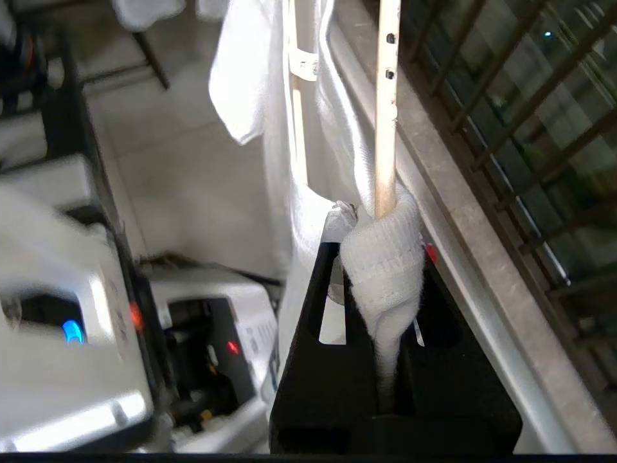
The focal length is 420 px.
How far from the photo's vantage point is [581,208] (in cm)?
85.9

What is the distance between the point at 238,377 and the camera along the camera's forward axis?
3.751 ft

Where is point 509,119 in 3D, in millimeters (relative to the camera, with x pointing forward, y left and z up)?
(986, -491, 274)

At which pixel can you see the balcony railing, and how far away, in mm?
(562, 128), 857 mm

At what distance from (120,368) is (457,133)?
107.0cm

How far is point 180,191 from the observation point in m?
1.418

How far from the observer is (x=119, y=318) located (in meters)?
0.455

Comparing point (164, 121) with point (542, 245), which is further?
point (164, 121)

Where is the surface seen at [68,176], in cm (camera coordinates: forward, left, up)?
(53.3, 29.5, 6.8)

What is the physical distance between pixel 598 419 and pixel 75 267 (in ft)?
3.478

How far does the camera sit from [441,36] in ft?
3.687

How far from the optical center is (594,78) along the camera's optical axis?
0.737 metres

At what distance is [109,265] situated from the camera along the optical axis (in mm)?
471

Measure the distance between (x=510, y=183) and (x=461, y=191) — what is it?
0.126 m

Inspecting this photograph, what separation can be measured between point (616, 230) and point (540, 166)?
0.215 metres

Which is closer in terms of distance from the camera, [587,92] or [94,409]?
[94,409]

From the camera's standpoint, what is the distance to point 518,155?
99.3 centimetres

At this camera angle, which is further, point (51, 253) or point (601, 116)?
point (601, 116)
